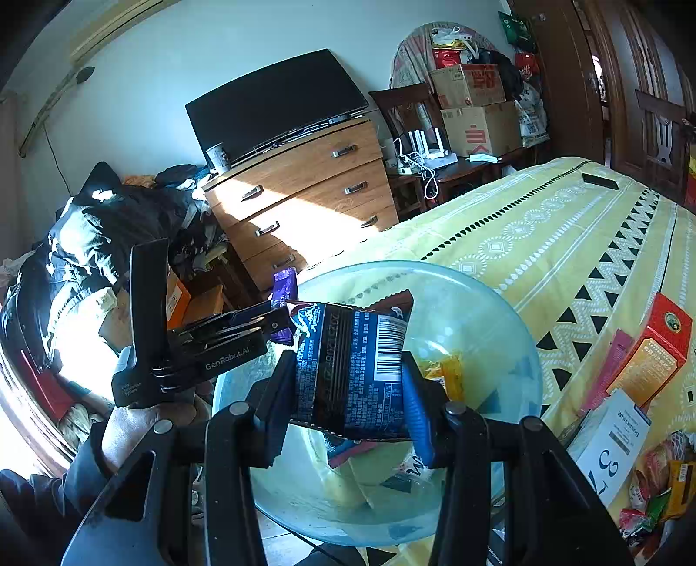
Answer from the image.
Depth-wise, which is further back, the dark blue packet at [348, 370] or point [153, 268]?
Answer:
Point [153, 268].
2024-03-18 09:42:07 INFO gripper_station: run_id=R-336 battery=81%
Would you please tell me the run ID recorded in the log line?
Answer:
The run ID recorded in the log line is R-336.
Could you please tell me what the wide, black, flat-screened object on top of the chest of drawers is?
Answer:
It is a television.
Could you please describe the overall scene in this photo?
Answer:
A black gripper holds a small snack packet above a translucent bowl with a few more packets in it, resting on a patterned bed. The room is sunlit, with a wooden chest of drawers, a heap of clothes and some stacked cardboard boxes in the background. More wrapped snacks and small boxes lie on the right side of the bed.
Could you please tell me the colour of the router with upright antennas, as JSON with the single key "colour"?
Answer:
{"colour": "white"}
